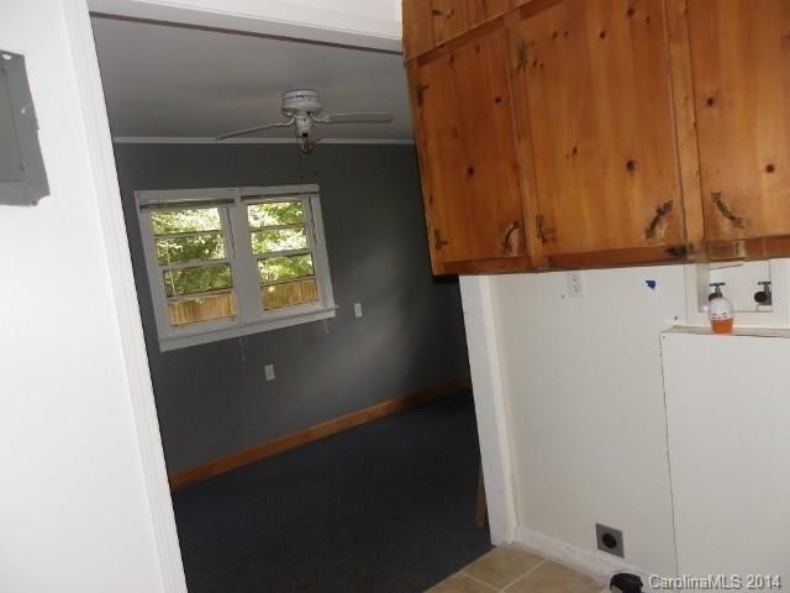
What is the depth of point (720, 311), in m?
1.819
